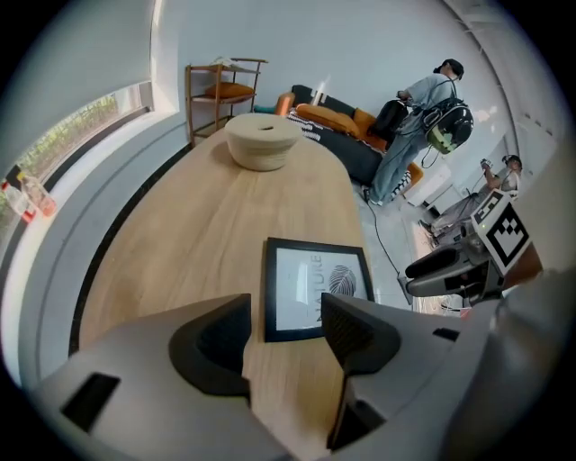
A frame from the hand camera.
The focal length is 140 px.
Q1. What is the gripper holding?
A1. Nothing

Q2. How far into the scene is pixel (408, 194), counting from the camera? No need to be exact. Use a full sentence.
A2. Relative to the camera, pixel (408, 194) sits at a depth of 195 cm.

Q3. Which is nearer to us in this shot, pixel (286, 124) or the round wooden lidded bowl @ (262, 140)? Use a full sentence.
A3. In the comparison between pixel (286, 124) and the round wooden lidded bowl @ (262, 140), the closer to the camera is the round wooden lidded bowl @ (262, 140).

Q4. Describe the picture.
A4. A gripper reaches over a long wooden table with a black-framed print and a round beige container on it, while two people, a sofa and a chair are in the room beyond.

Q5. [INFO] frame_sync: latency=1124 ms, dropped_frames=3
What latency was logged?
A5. 1124 ms

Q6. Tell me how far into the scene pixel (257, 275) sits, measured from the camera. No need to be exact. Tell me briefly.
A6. The distance from the camera to pixel (257, 275) is 20 cm.

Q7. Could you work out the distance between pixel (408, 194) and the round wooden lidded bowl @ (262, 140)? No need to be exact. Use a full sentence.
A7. The 3D distance between pixel (408, 194) and the round wooden lidded bowl @ (262, 140) comes to 283 cm.

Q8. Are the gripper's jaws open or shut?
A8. Open

